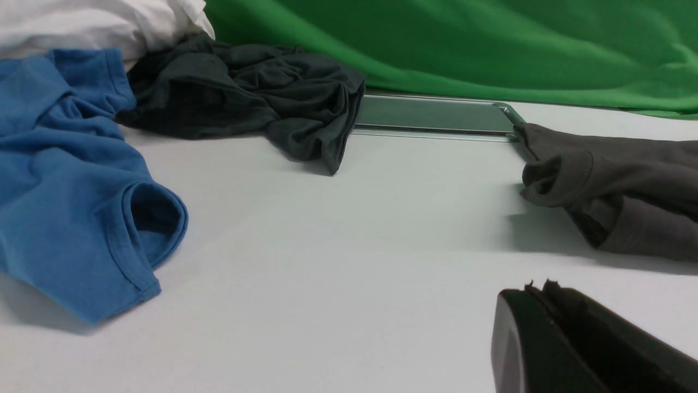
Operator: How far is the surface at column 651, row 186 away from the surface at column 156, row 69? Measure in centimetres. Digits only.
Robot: 45.1
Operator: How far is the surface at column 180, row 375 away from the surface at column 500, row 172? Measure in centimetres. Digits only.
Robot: 35.7
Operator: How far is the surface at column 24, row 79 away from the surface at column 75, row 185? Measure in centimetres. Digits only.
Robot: 13.3
